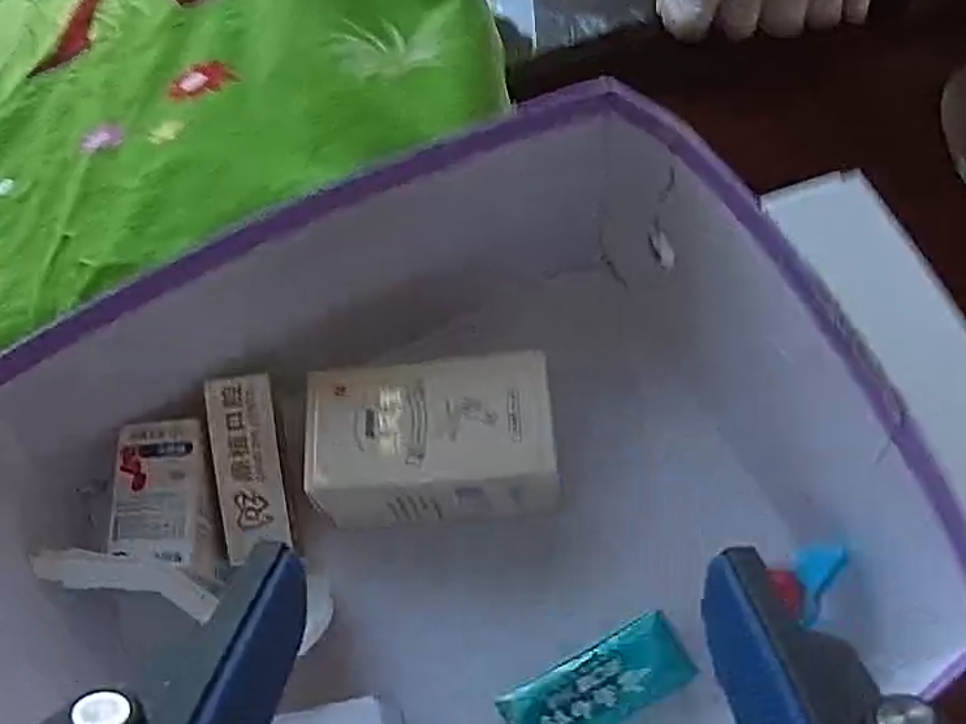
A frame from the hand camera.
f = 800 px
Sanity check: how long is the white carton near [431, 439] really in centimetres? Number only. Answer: 9.5
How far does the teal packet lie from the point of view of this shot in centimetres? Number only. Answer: 27.3
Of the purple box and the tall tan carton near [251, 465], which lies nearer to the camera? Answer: purple box
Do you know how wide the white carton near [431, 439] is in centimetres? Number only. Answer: 6.3
